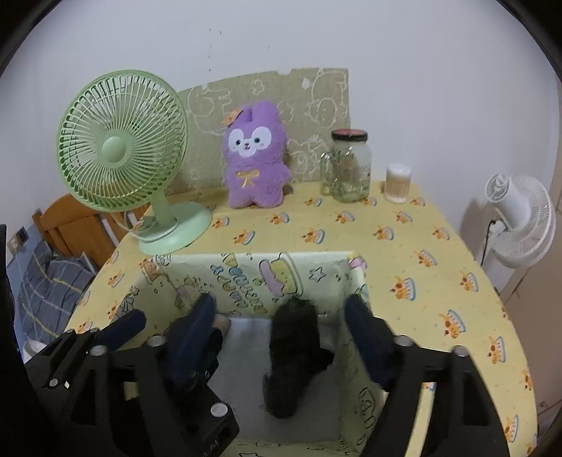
<question>Guess how far the point at (x=108, y=272) is from the lens. Use a full sentence.</question>
<answer>The distance between the lens and the point at (x=108, y=272) is 331 millimetres.</answer>
<question>Depth-wise, which is further back, the point at (x=321, y=285) or the point at (x=261, y=179)? Use a full sentence.</question>
<answer>Of the pair the point at (x=321, y=285) and the point at (x=261, y=179), the one farther out is the point at (x=261, y=179).</answer>
<question>Work out how far the point at (x=176, y=327) is from the camera's viewpoint. Use a full sentence.</question>
<answer>From the lens, the point at (x=176, y=327) is about 84 millimetres away.</answer>
<question>What's the camera's distance to the point at (x=287, y=349)? Use a full sentence.</question>
<answer>By my estimate, the point at (x=287, y=349) is 158 millimetres from the camera.</answer>
<question>Checking: how far is the point at (x=321, y=285) from the point at (x=287, y=349)? Use a full sentence.</question>
<answer>The actual distance between the point at (x=321, y=285) and the point at (x=287, y=349) is close to 61 millimetres.</answer>
